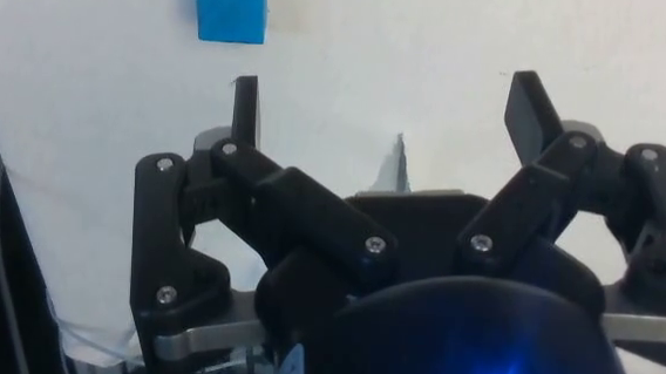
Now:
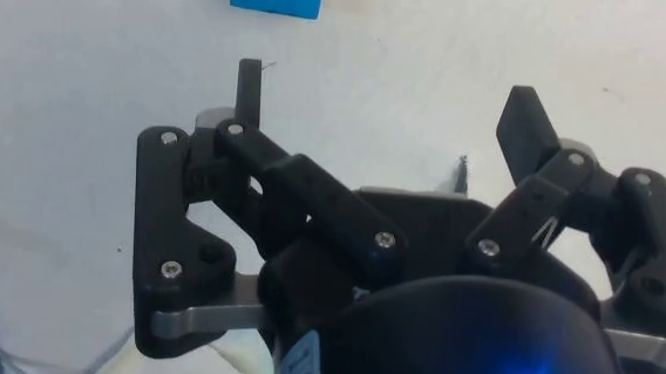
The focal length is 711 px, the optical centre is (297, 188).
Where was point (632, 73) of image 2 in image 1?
[518, 59]
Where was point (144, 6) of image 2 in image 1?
[141, 42]
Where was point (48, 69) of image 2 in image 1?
[75, 94]
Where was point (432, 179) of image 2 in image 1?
[377, 157]
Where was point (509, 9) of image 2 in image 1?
[413, 20]
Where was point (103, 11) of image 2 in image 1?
[112, 48]
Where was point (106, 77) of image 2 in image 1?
[119, 97]
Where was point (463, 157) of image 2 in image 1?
[400, 134]
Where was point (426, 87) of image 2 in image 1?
[361, 83]
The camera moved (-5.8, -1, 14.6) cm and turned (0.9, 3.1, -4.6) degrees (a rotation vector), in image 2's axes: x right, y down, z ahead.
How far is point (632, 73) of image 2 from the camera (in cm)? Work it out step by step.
Match in image 1: (518, 59)
Lens distortion: small
Corrected for the turn = (518, 59) rotated by (-0.9, -3.1, 4.6) degrees = (485, 89)
Disparity in x = 485 - 632 = -147 px
Pixels from centre = 485 - 297 = 188 px
Depth = (focal length * move right - pixels from centre * move ahead) / disparity = (711 * (-5.8) - 188 * 14.6) / (-147) = (-4123.8 - 2744.8) / (-147) = -6868.6 / (-147) = 46.7 cm
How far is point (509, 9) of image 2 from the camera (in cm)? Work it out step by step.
Match in image 1: (413, 20)
Lens distortion: small
Corrected for the turn = (413, 20) rotated by (-0.9, -3.1, 4.6) degrees = (386, 41)
Disparity in x = 386 - 509 = -123 px
Pixels from centre = 386 - 297 = 89 px
Depth = (focal length * move right - pixels from centre * move ahead) / disparity = (711 * (-5.8) - 89 * 14.6) / (-123) = (-4123.8 - 1299.4) / (-123) = -5423.2 / (-123) = 44.1 cm
